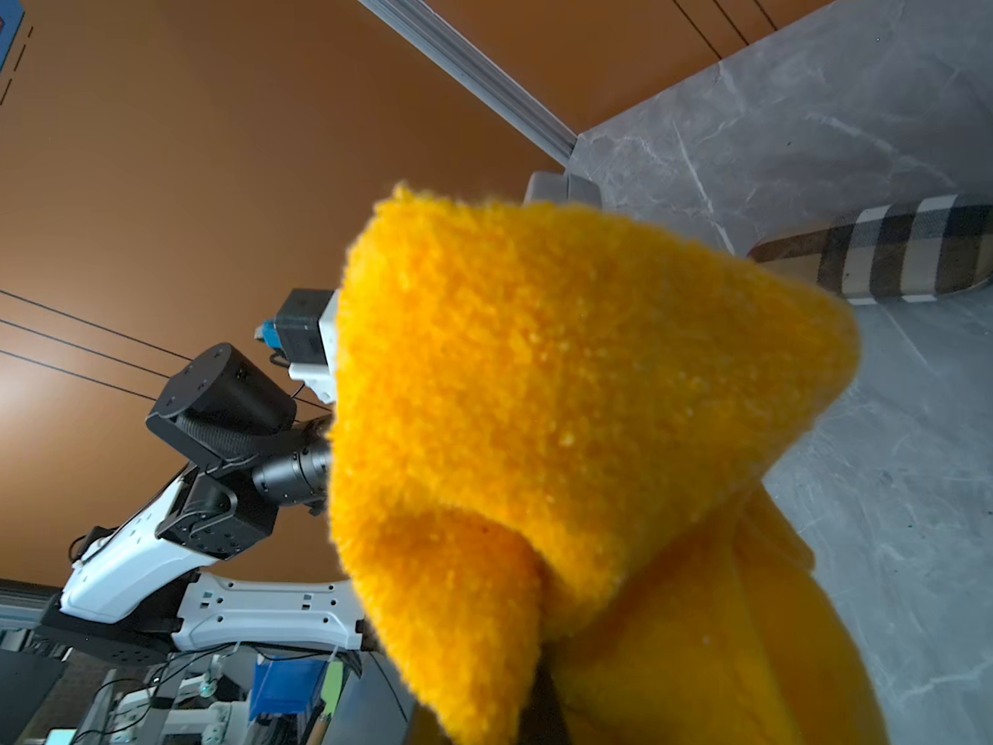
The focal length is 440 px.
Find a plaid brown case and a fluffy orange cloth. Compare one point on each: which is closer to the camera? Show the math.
Plaid brown case: pixel (915, 252), depth ≈ 28.2 cm
Fluffy orange cloth: pixel (584, 374), depth ≈ 5.7 cm
Depths: 5.7 < 28.2
Closer: fluffy orange cloth
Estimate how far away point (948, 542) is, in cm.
25.1
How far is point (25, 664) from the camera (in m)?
0.67
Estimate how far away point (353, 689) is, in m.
0.83
